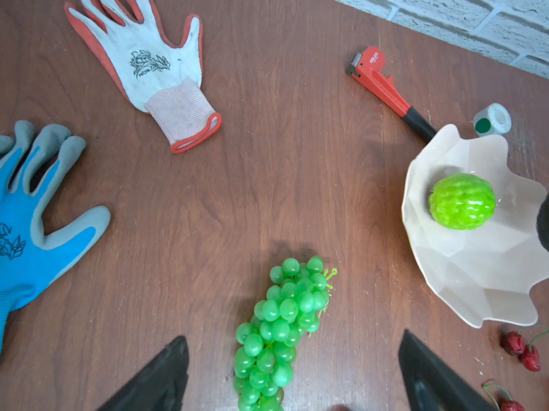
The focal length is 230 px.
After mirroring the image left-to-right, would the white glove sit to the right or left of the bumpy lime-green ball?
right

To move the bumpy lime-green ball farther from the middle of the picture, which way would it have to go, right or left?
right

Gripper shoves the white glove sideways, camera view: which way does it go, right or left?
left

Sliding a ruler held flat across the picture from its top edge downward, which of the white glove or the bumpy lime-green ball does the ruler reach first?
the white glove

